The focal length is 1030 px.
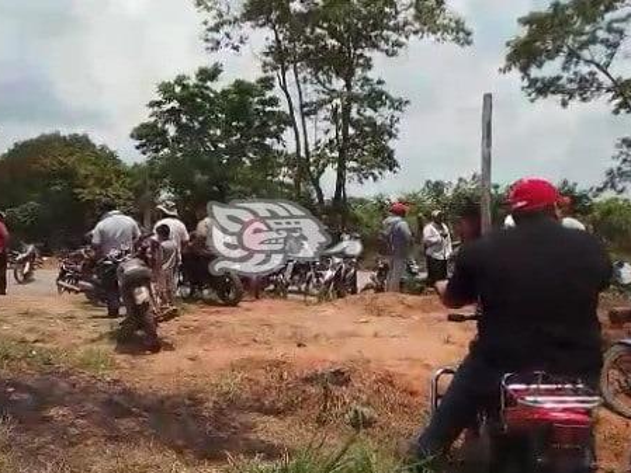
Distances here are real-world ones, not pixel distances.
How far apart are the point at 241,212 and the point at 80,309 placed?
6.30 ft

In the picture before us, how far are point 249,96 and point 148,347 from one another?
2859 millimetres

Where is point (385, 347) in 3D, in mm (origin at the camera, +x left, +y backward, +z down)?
(-482, -7088, 762)

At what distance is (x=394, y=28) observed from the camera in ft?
28.7

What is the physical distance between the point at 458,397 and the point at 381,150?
4735 mm

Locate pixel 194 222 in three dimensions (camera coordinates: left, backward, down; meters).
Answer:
(1.20, -10.19, -0.14)

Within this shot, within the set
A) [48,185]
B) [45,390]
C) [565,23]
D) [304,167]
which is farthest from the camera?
[304,167]

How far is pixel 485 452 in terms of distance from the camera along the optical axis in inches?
146

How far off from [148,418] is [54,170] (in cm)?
335

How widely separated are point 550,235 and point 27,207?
225 inches

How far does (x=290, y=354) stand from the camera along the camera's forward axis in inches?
268

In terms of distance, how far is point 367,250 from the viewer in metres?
12.6

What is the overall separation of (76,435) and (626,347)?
2.75m

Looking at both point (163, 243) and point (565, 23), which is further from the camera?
point (163, 243)

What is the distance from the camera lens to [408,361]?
659cm

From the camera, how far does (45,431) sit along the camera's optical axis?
15.4 feet

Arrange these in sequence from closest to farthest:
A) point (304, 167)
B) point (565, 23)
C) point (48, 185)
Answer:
point (565, 23) < point (48, 185) < point (304, 167)

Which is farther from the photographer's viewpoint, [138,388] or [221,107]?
[221,107]

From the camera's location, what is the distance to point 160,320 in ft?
27.1

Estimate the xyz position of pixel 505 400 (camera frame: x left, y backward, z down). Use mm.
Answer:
(-614, -3356, 532)

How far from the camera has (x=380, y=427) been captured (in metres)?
5.20

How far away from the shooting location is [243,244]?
34.9 ft
